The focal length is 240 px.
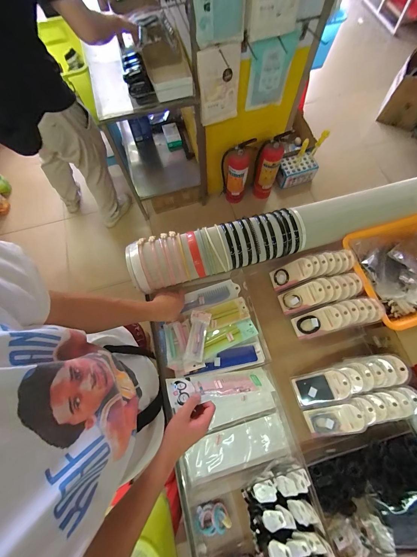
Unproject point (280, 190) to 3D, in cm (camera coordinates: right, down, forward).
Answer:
(63.4, -78.1, 210.8)

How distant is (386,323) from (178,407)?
0.58 metres

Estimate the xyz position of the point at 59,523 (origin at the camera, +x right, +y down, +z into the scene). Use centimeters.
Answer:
(-12.8, 21.0, 20.4)

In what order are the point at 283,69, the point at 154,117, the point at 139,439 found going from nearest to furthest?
the point at 139,439 → the point at 283,69 → the point at 154,117

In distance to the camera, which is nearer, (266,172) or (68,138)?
(68,138)

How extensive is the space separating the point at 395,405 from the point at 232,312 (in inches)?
18.59

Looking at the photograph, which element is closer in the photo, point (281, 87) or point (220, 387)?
point (220, 387)

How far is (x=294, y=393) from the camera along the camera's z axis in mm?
683

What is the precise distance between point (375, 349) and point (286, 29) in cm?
128.2

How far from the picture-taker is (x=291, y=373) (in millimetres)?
704

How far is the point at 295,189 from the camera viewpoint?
209.5 cm

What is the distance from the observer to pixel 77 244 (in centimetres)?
210.8

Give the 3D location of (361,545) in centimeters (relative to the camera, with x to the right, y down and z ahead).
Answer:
(35.1, 61.3, 54.7)

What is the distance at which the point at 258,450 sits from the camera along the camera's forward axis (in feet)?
2.12

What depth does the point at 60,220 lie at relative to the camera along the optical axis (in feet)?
6.64

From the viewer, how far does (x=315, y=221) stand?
72.8 cm

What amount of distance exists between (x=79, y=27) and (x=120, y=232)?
1.23 meters

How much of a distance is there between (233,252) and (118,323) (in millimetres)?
370

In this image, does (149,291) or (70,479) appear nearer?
(70,479)

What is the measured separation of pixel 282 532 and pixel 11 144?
5.435ft

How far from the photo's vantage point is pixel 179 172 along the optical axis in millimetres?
1957

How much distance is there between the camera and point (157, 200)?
177.3cm

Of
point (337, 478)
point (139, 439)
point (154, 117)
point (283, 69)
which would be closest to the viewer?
point (139, 439)
